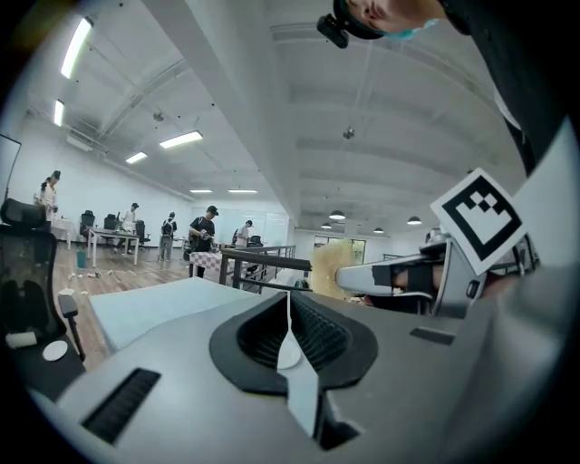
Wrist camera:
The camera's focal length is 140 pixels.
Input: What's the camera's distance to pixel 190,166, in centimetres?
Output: ~369.5 cm
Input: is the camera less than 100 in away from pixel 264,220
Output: nope
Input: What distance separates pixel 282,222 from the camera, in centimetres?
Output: ~538.2 cm
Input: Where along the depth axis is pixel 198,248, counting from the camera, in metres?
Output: ~2.186 m
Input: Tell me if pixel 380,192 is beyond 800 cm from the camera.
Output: nope
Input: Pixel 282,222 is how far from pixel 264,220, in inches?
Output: ~28.7 in
